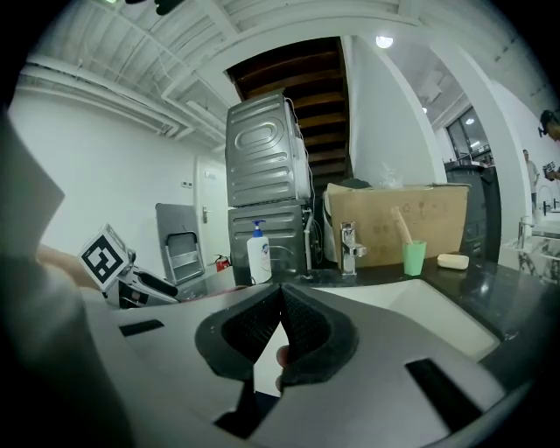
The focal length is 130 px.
Give me the depth of point (170,194). -> 1.67 m
does the camera sit more than 0.8 m from point (175,135)
Answer yes or no. -> yes
From this vantage point, how far off is point (199,267)? -> 1.81 m
Point (283,174) is how far from the camera? -> 0.75 m
I want the one farther from the camera, point (213,250) or point (339,155). -> point (213,250)
